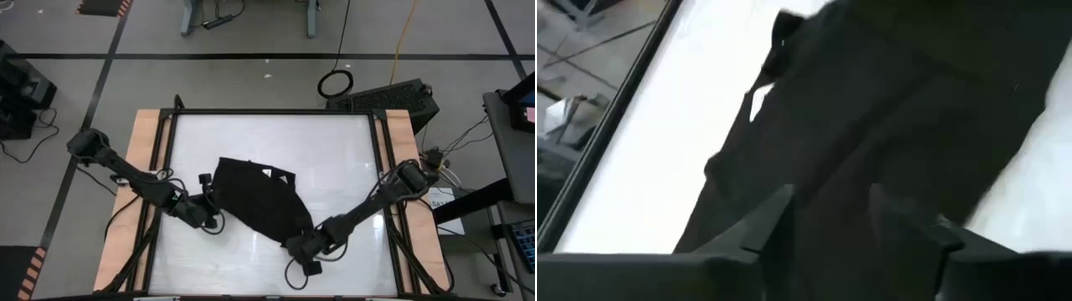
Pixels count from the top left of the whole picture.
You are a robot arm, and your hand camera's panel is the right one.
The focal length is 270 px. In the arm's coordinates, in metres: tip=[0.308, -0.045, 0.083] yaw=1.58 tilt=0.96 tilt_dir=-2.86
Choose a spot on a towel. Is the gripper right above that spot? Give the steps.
Towel: pixel (896, 125)
Where the gripper would land: (870, 247)
Offset right in the image: about 0.032 m
Offset up in the image: about 0.087 m
Image right, in the arm's axes = (cos(yaw), sin(yaw)) = (cos(1.58), sin(1.58)) = (-0.009, 1.000)
Image up, in the arm's axes = (-sin(yaw), cos(yaw)) = (-1.000, -0.009)
Move = offset right * image right + offset up * image up = 0.032 * (-0.009, 1.000) + 0.087 * (-1.000, -0.009) = (-0.087, 0.031) m
Goal = tip + move = (0.308, -0.045) + (-0.087, 0.031) = (0.221, -0.014) m
Distance to move = sqrt((-0.087)^2 + 0.031^2) = 0.092 m
Lined up (within 0.02 m)? 0.092 >= 0.02, so no
